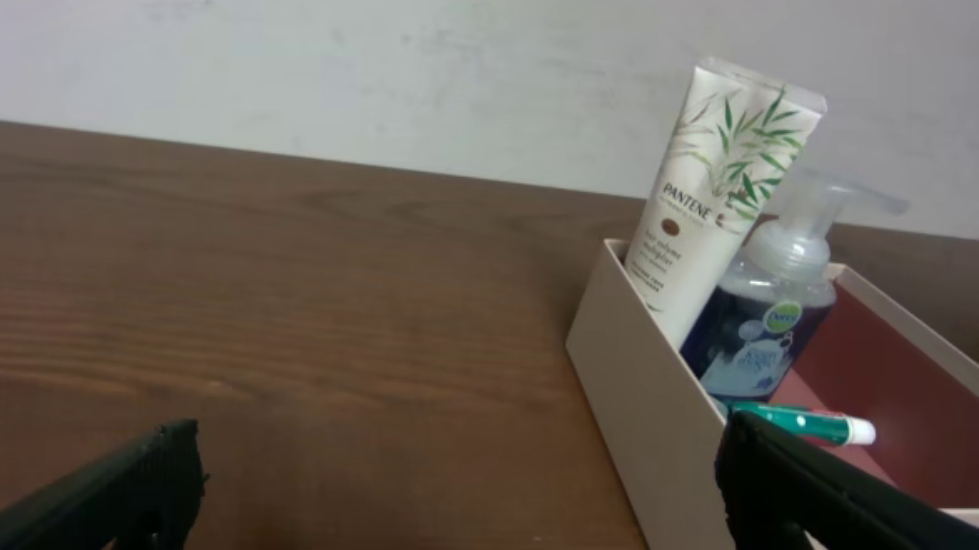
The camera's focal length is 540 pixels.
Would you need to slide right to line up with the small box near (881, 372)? yes
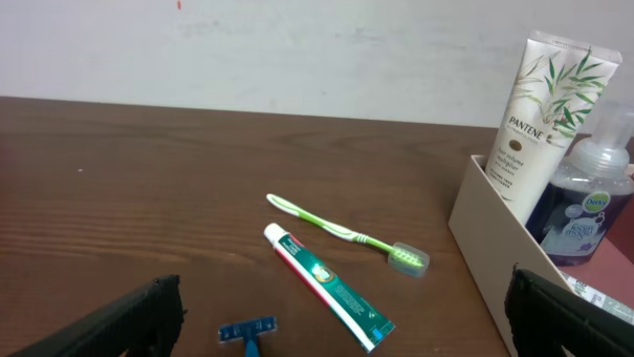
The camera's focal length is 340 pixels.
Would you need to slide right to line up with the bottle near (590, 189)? yes
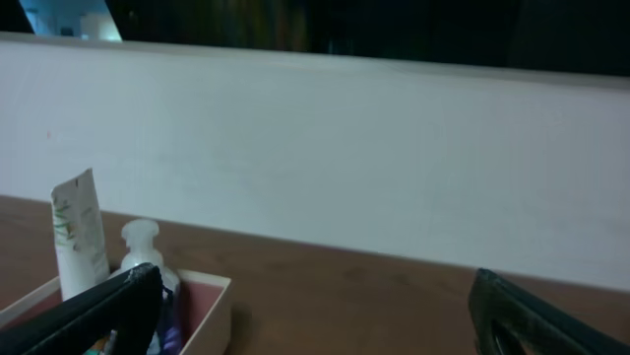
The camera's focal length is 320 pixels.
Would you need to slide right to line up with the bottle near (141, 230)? no
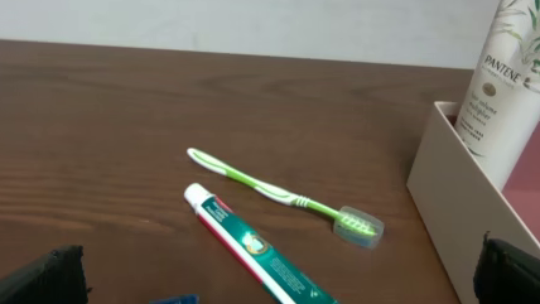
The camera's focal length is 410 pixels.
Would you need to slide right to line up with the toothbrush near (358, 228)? yes
